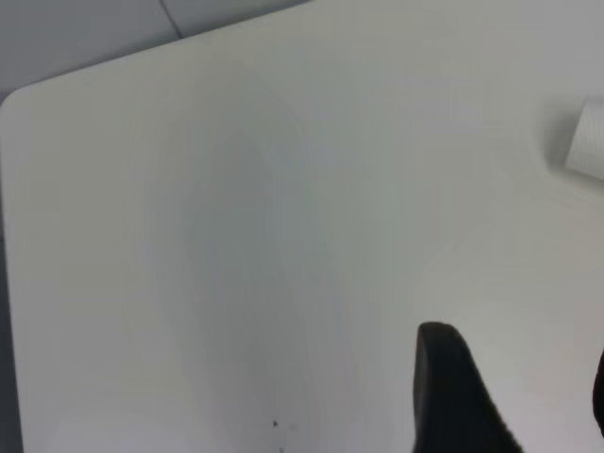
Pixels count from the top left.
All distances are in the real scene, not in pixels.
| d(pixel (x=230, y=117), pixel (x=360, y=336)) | 9.8 in |
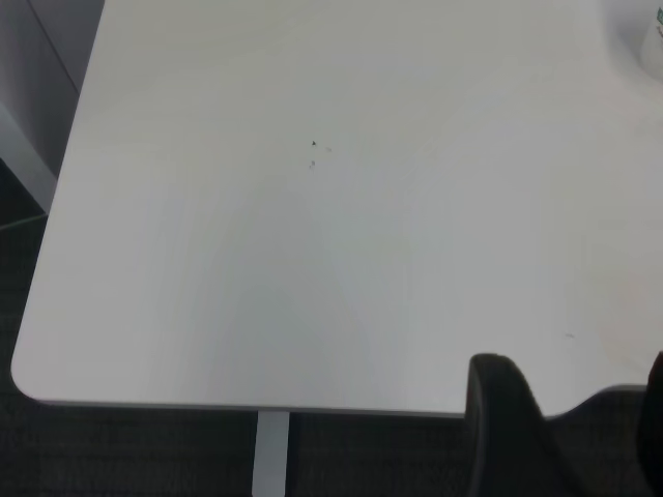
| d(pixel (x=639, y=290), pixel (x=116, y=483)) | 40.7 in |
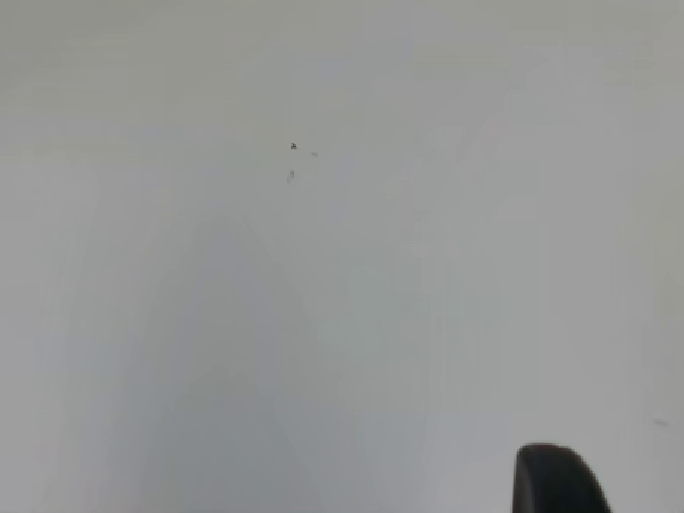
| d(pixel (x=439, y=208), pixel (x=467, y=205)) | 0.7 in |
